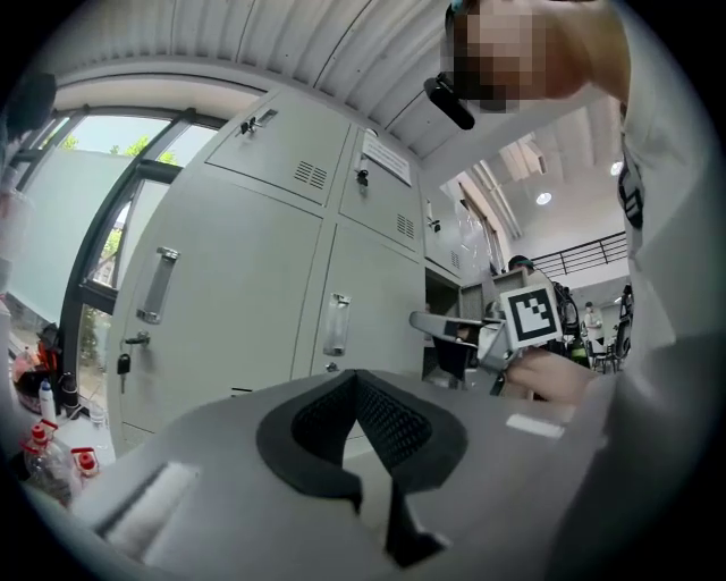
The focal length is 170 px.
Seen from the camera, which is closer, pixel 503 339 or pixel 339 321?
pixel 503 339

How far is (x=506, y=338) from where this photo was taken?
0.496 feet

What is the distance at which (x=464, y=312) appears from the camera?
57.9 cm

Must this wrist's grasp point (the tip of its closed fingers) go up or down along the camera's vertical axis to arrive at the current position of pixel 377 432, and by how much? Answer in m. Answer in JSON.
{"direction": "down", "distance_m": 0.022}

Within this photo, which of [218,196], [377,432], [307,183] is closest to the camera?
[377,432]

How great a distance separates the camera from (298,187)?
306mm

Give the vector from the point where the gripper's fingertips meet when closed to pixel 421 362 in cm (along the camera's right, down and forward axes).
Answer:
(14.6, 13.5, 28.8)

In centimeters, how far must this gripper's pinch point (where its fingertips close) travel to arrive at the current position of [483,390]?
17.5

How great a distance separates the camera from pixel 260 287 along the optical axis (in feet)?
0.781

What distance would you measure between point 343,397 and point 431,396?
0.046 metres

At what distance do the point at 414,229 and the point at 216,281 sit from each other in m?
0.500

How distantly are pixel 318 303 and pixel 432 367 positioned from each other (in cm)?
35.6

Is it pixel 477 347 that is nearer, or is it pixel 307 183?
pixel 477 347

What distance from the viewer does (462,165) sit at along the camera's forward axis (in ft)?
4.142

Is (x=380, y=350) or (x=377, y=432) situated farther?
(x=380, y=350)

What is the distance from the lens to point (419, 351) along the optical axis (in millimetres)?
402

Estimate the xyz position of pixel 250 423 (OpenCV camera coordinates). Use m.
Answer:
(-0.038, 0.047, 0.044)

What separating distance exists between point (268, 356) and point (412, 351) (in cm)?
31.1

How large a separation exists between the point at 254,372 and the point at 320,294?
0.526ft

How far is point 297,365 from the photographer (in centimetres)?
24.4

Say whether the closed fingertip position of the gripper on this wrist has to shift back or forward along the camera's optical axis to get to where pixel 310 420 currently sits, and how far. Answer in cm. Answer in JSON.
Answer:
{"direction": "back", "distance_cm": 5.0}

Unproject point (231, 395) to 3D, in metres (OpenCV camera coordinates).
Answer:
(-0.178, 0.150, 0.182)

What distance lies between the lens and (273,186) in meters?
0.277

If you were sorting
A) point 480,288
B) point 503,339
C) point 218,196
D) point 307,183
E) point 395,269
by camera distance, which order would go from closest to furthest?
point 503,339 < point 218,196 < point 307,183 < point 395,269 < point 480,288

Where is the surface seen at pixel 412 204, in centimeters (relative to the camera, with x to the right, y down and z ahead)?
(17.2, -27.5, 52.1)

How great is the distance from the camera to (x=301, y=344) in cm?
25.5

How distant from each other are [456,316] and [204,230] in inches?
30.04
